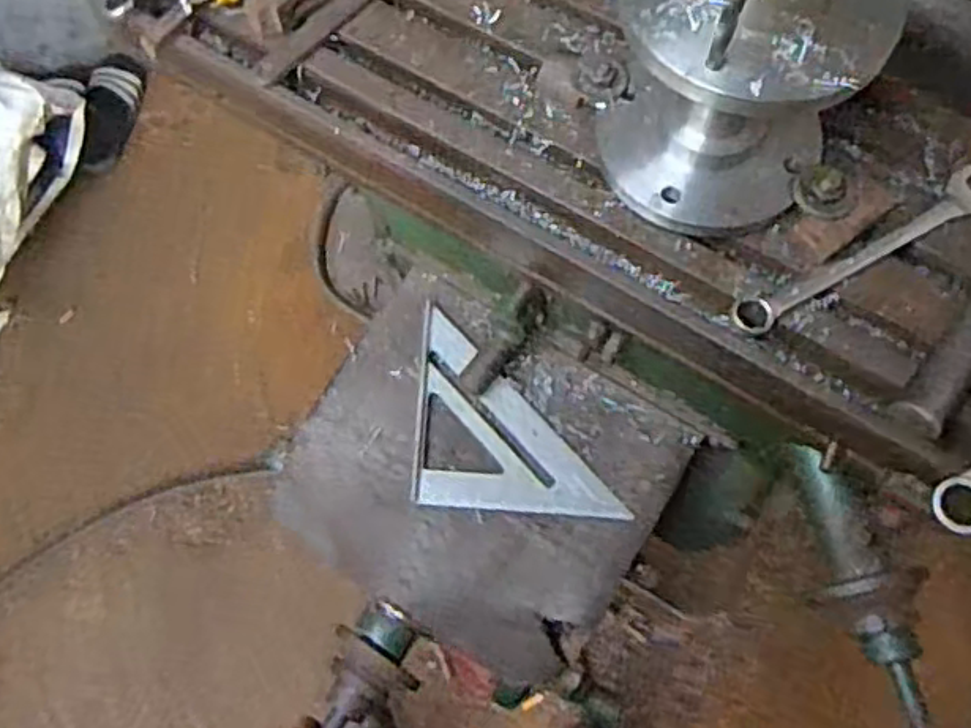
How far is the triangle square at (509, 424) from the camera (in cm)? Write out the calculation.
Edges: (431, 303), (631, 520)
Real size ≈ 25.0 cm
Apparent size = √((631 - 431)² + (520 - 303)²) = 295 px
Focal length ≈ 900 px
Depth = focal length · real size / apparent size = 900 · 25.0 / 295 = 76.3 cm
